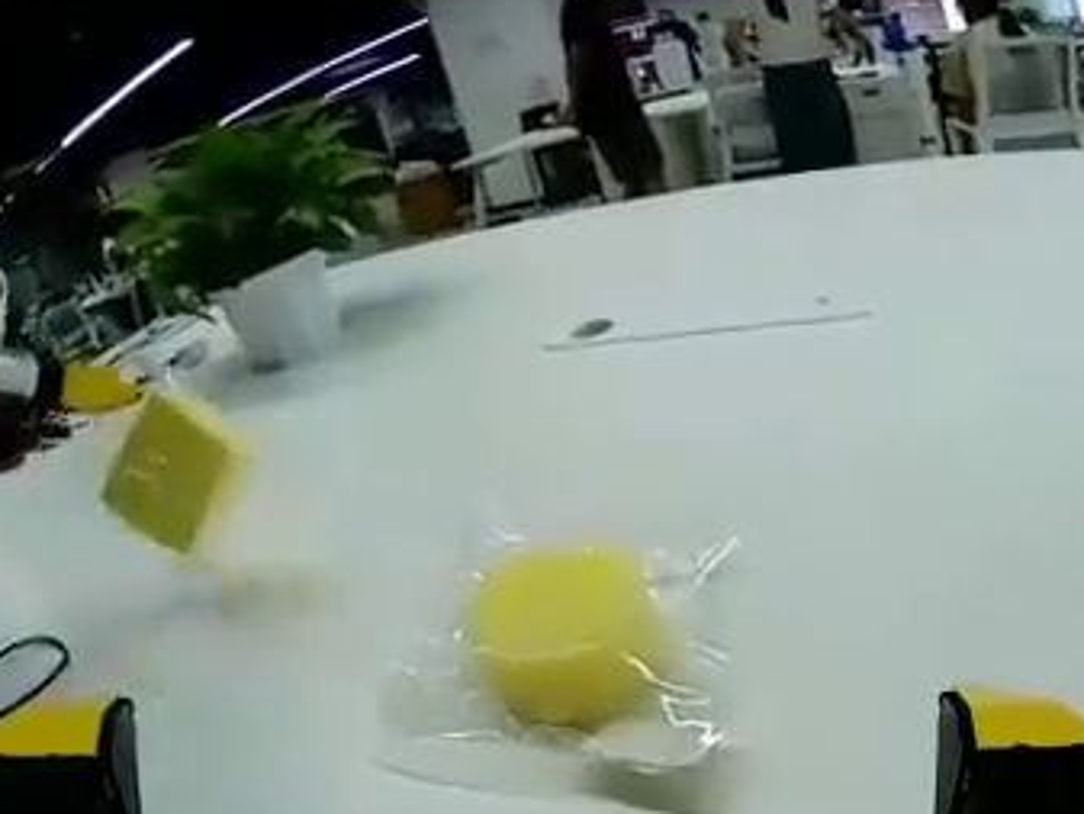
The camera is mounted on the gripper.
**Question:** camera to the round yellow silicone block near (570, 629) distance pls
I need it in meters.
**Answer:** Approximately 0.246 m.

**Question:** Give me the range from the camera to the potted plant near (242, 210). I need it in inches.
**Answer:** Approximately 28.9 in.

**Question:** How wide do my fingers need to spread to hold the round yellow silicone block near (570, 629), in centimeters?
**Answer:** Approximately 8.0 cm.

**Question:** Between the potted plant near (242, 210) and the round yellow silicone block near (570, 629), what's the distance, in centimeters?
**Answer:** Approximately 68.9 cm.

